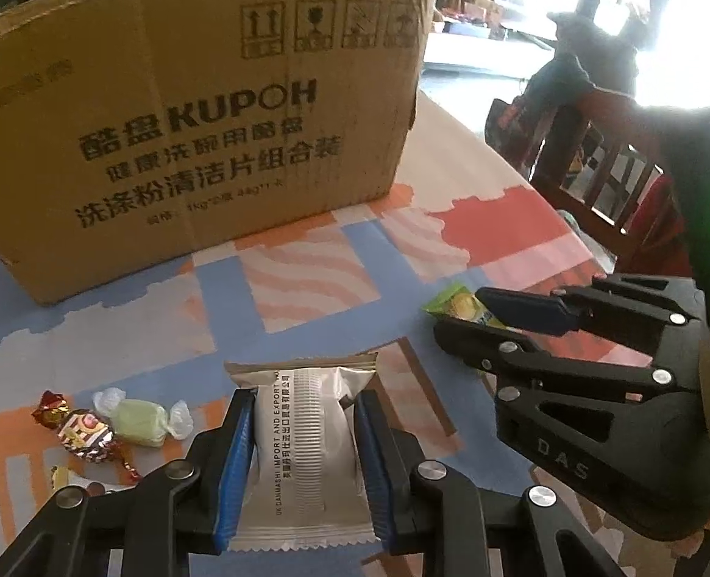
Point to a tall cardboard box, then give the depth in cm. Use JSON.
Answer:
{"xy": [188, 136], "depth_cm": 13.6}

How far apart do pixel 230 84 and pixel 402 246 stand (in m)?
0.13

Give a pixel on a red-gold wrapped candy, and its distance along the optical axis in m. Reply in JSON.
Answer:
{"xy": [84, 434], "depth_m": 0.115}

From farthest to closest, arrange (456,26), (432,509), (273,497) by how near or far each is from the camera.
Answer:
(456,26) > (273,497) > (432,509)

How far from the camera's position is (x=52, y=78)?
0.08m

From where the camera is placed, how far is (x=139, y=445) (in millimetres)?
132

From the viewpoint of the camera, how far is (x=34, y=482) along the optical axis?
108 millimetres

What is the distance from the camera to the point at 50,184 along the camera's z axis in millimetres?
113

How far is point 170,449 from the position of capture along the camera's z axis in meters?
0.13

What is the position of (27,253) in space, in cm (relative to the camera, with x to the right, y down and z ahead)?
(-15.5, -1.9, 12.8)

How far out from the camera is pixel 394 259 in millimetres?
212

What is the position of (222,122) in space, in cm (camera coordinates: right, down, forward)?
(-5.4, -7.1, 14.0)

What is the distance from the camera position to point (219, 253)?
0.652 feet

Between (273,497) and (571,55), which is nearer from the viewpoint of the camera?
(273,497)

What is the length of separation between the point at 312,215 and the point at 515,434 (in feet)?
0.55

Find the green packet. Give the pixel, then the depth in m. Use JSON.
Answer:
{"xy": [453, 298], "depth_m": 0.183}

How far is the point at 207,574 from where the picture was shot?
10.7cm

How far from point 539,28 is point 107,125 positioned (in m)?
3.49

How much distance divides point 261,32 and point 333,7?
0.03 m

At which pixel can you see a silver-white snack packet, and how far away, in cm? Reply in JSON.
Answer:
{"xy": [303, 453], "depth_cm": 9.8}

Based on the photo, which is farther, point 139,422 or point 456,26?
point 456,26
